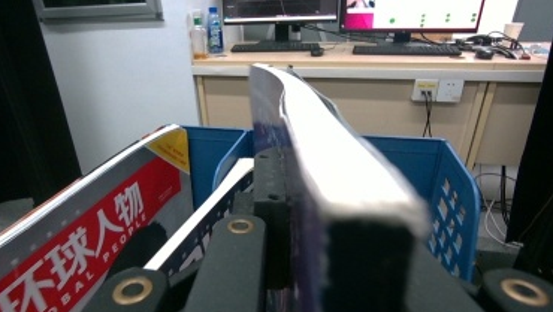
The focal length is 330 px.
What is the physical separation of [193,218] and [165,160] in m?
0.111

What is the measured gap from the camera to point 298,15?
163.2 centimetres

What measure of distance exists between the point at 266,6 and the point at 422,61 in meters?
0.815

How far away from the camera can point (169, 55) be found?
141.8 cm

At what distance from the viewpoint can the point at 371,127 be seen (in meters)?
1.400

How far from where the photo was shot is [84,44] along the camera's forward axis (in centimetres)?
146.3

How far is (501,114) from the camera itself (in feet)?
4.201

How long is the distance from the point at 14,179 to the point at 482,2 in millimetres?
2265

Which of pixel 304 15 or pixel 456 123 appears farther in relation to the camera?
pixel 304 15

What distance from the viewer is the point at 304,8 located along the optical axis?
63.47 inches

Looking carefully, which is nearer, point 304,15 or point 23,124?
point 23,124

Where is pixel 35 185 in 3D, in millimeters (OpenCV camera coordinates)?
(-1128, 140, 1466)

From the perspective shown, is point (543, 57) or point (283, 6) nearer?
point (543, 57)

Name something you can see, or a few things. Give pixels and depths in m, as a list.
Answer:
- red cover (76, 272): 0.197 m

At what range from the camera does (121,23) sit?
4.558 ft

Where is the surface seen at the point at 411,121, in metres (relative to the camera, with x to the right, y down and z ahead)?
(0.557, -0.142, 1.355)

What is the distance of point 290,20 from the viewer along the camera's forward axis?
5.411ft

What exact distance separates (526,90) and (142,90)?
5.217 feet
